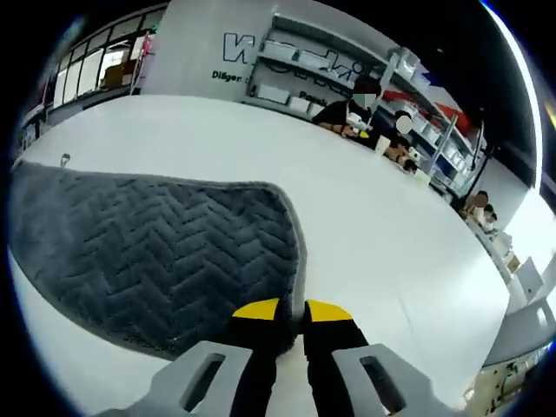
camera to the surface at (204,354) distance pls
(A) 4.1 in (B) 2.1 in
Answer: (B)
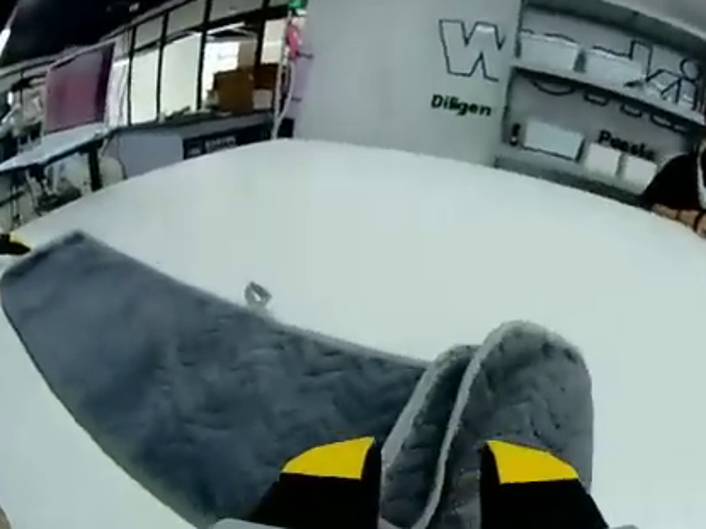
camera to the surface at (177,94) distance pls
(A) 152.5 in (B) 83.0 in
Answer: (A)
